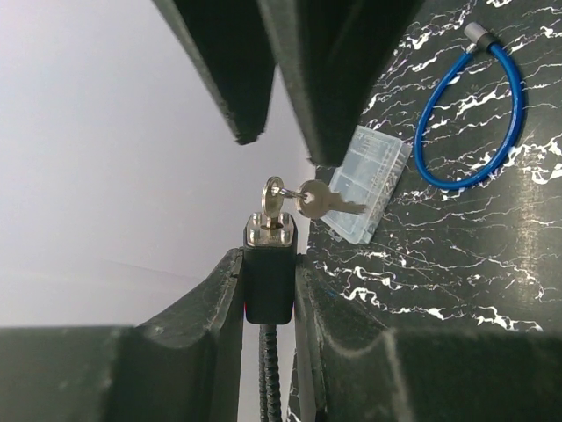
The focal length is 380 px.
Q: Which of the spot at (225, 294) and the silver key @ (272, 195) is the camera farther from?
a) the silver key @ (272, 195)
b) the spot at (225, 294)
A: a
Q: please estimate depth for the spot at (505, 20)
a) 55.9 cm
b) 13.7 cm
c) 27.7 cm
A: a
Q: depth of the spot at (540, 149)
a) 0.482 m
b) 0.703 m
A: a
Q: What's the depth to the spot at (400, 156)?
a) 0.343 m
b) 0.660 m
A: b
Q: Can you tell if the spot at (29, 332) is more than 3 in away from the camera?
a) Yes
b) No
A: b
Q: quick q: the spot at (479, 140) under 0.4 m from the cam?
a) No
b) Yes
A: a
